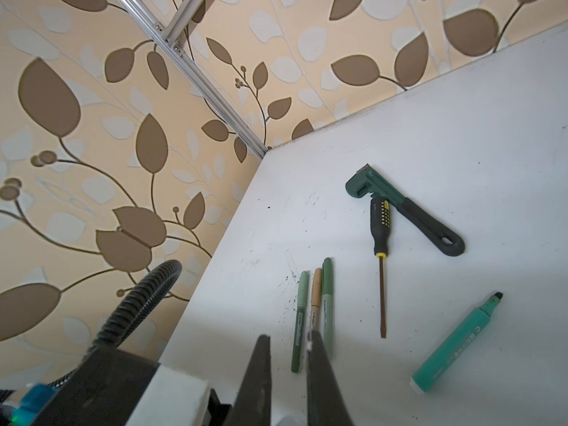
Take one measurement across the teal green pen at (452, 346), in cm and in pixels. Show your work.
Physical span ≈ 11.8 cm
Edges: (416, 387), (500, 292)
Span in the image = √((500 - 416)² + (387 - 292)²) = 127 px
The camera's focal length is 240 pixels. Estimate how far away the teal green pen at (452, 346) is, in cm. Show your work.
Distance from the camera = focal length × physical span / span in the image = 240 × 11.8 / 127 = 22.3 cm
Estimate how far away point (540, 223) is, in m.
0.26
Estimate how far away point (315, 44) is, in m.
0.57
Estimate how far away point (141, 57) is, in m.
0.66
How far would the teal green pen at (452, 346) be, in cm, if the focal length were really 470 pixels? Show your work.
Distance from the camera = focal length × physical span / span in the image = 470 × 11.8 / 127 = 43.7 cm
